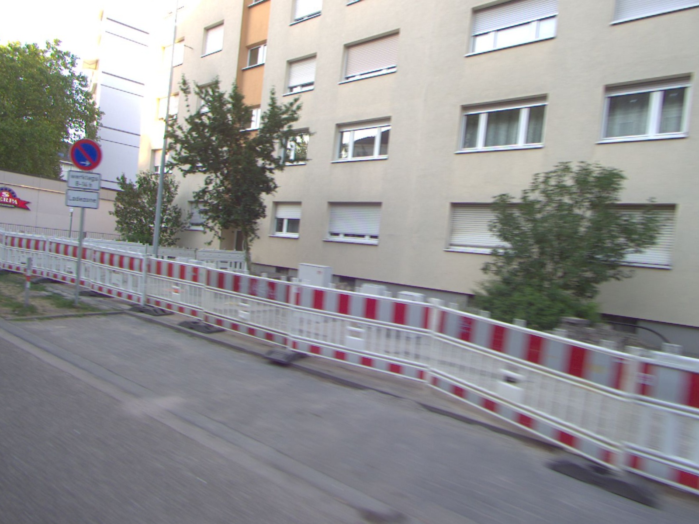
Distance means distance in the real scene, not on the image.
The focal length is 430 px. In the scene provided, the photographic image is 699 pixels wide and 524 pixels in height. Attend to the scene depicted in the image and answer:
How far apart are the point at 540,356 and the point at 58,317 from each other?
310 inches

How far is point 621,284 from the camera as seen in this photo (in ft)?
31.9

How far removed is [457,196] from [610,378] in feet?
31.5

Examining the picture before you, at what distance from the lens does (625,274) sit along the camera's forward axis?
9675 mm

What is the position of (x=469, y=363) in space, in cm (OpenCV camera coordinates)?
(199, 161, 698)

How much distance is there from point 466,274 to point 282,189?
8.55 metres

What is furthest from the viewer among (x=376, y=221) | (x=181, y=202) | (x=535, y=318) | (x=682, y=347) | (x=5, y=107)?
(x=5, y=107)

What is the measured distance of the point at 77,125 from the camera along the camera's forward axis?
1619 inches

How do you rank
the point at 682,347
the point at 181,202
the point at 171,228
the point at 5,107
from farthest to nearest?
the point at 5,107 > the point at 181,202 > the point at 171,228 > the point at 682,347

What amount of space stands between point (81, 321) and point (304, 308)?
4491mm

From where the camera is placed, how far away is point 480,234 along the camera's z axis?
12.2m

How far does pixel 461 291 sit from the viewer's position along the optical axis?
483 inches

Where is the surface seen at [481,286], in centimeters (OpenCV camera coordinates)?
(301, 54, 968)

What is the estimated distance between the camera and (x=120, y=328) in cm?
754

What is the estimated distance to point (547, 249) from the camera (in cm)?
807

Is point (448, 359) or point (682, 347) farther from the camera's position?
point (682, 347)

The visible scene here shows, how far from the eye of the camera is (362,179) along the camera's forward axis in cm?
1485

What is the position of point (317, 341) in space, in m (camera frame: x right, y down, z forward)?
(-0.51, 1.25, 7.04)

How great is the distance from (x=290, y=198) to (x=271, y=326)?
8.62 metres

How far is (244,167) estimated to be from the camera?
1236 cm

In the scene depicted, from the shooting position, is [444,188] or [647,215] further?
[444,188]

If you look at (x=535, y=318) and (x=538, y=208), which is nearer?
(x=535, y=318)

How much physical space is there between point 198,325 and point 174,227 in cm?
1497
